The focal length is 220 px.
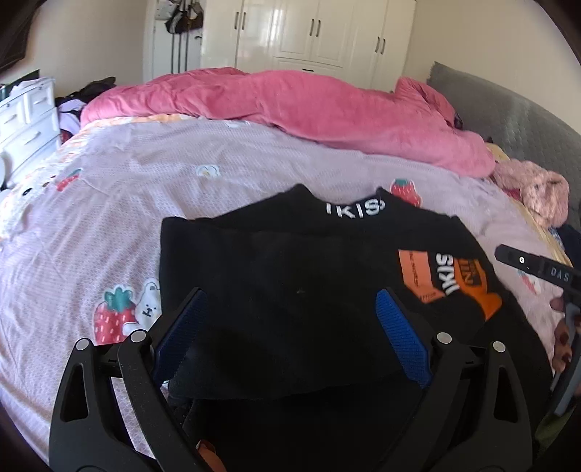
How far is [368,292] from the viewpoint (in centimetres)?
17.1

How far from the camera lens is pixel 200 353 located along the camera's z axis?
0.382 ft

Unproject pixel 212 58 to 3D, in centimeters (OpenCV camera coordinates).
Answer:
(-83.2, -185.1, 176.0)

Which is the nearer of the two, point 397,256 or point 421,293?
point 421,293

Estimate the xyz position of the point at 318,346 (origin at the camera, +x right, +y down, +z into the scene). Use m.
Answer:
(0.018, 0.073, 0.128)

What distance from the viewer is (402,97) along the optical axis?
899mm

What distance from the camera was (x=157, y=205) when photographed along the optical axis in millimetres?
227

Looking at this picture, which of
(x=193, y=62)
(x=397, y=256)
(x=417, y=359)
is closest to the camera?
(x=417, y=359)

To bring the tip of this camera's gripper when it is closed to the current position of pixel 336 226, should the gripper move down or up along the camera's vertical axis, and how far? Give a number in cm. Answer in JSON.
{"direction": "up", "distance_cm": 4.1}

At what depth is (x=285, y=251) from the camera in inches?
7.13

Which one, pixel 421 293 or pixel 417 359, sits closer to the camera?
pixel 417 359

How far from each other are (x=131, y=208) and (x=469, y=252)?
43.8 centimetres

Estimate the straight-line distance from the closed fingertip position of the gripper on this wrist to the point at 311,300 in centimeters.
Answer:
2.8

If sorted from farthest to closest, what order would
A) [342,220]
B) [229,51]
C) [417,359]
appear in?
[229,51]
[342,220]
[417,359]

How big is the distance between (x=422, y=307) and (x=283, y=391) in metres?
0.14

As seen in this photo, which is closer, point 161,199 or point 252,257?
point 252,257

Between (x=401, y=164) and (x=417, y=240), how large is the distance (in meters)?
0.24

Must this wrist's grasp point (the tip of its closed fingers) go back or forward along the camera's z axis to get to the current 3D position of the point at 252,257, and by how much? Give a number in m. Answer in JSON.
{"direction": "forward", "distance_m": 0.042}

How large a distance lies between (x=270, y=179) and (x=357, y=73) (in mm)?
2611

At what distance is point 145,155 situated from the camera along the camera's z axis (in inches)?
11.70

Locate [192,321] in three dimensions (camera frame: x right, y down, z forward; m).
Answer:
(-0.045, 0.042, 0.090)

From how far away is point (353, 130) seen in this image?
15.77 inches

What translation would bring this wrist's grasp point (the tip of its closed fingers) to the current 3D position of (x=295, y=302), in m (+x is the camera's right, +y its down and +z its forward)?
(0.003, 0.014, 0.017)

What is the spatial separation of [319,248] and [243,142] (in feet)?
0.87

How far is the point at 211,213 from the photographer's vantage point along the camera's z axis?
0.770 feet

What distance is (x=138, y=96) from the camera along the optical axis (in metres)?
0.49

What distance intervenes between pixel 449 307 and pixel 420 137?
1.239ft
